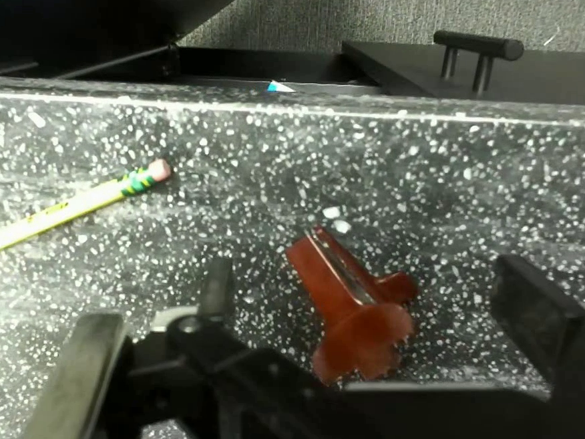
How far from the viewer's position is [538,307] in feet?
0.442

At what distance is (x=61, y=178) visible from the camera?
194 mm

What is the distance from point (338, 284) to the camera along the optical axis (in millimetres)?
176

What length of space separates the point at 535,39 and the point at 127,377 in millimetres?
1068

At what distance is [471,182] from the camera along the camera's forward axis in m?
0.196

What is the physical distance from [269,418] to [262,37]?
97.1 centimetres

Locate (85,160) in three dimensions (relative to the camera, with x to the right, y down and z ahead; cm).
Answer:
(-8.2, -2.3, 19.2)

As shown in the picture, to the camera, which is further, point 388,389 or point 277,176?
point 277,176

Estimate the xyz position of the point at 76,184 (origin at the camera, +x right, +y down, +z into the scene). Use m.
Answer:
(-0.087, -0.014, 0.195)

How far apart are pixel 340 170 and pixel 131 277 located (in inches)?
3.98

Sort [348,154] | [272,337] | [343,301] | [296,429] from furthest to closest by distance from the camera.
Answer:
1. [272,337]
2. [348,154]
3. [343,301]
4. [296,429]

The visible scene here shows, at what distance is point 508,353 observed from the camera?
0.225 meters

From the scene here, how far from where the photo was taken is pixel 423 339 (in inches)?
8.76

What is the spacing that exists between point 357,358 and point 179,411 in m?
0.080

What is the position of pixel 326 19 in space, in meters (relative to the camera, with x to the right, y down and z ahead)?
(0.066, -0.386, 0.955)

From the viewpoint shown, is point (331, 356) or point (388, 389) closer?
point (388, 389)

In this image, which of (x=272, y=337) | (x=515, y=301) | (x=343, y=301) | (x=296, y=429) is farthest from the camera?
(x=272, y=337)

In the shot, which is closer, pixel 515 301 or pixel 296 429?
pixel 296 429

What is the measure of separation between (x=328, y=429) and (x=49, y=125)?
0.164 m

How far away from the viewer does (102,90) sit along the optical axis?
191mm

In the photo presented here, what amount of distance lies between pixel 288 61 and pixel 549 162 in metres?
0.799

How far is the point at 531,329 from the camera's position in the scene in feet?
0.452

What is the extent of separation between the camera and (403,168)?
0.194 m
